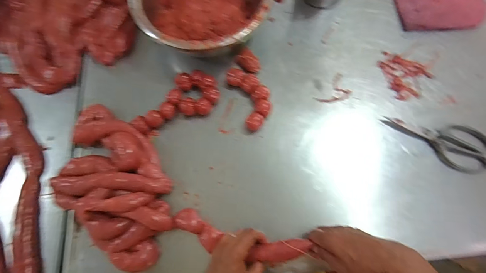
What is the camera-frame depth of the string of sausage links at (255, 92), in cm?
54.6
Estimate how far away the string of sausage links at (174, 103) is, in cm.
52.0
